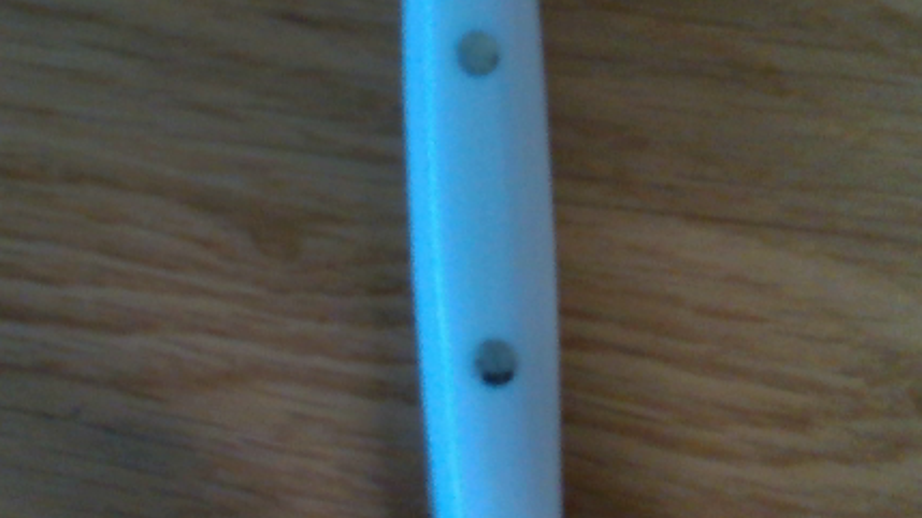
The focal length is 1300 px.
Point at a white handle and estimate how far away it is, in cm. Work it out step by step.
Pixel: (476, 123)
Edge pixels: (410, 224), (552, 216)
Apparent size = sqrt((552 - 410)^2 + (224 - 216)^2) = 142 px
True size ≈ 1.5 cm
Distance = focal length * true size / apparent size = 1300 * 1.5 / 142 = 13.7 cm
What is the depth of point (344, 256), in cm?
15.5
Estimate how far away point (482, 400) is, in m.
0.136
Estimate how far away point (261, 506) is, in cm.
15.2
